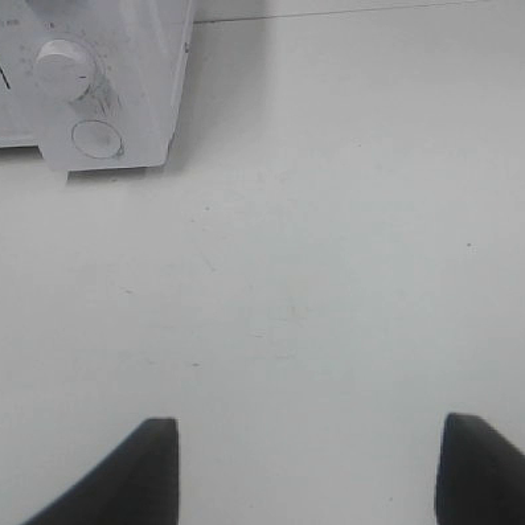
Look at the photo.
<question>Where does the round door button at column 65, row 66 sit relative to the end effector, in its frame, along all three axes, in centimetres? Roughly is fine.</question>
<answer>left 15, up 5, forward 36</answer>
